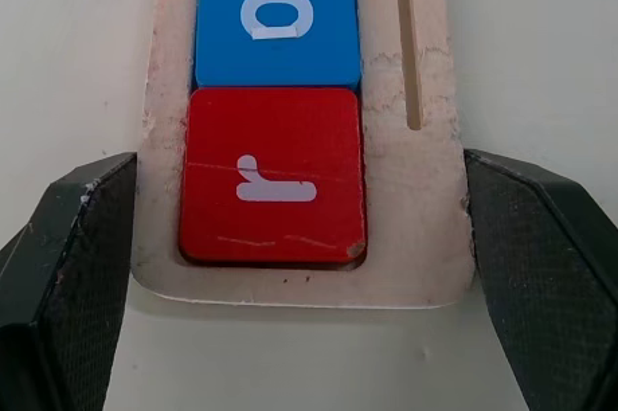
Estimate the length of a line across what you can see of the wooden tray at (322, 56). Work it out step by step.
Physical size ≈ 6.0 cm
Edges: (151, 56), (450, 56)
Size in the image = 450 − 151 = 299 px
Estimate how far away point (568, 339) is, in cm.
6.7
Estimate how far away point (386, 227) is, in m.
0.094
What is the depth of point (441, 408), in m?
0.090
